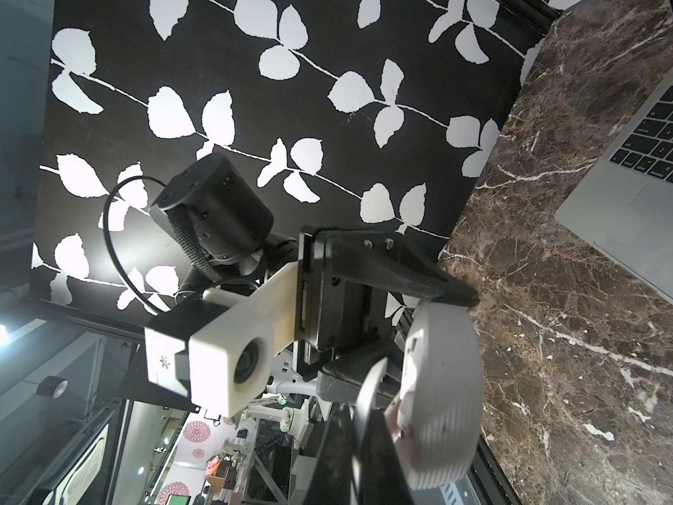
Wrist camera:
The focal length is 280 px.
Give the depth of the surface at (103, 264) relative to the camera. -> 27.6 inches.
How far does the surface at (147, 24) lie from the point of view of this shot? -> 22.7 inches.
Quick one: depth of the surface at (96, 31)? -> 22.7 inches.
The surface at (470, 151) — depth? -> 27.0 inches.
Which of the surface at (407, 392) and the surface at (587, 228) is at the greater distance from the camera? -> The surface at (587, 228).
Would you say the surface at (221, 150) sits under 50 inches away from the camera? -> Yep.
Measure the straight-line distance from the surface at (587, 228) to the surface at (470, 151). -> 15.0 inches.
